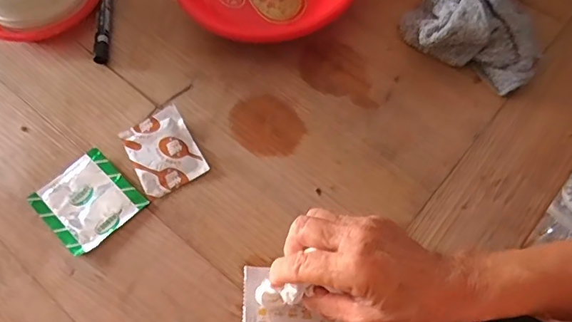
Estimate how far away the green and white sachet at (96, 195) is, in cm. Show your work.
Endpoints: (51, 230), (121, 173)
Real span ~ 8.0 cm
Apparent span = sqrt((121 - 51)**2 + (230 - 173)**2) = 90 px
Focal length ~ 470 px
Depth = focal length * real span / apparent span = 470 * 8.0 / 90 = 41.8 cm
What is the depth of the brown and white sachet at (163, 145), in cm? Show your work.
Endpoints: (145, 119), (182, 185)
Real span ~ 7.0 cm
Apparent span = sqrt((182 - 145)**2 + (185 - 119)**2) = 76 px
Depth = focal length * real span / apparent span = 470 * 7.0 / 76 = 43.3 cm
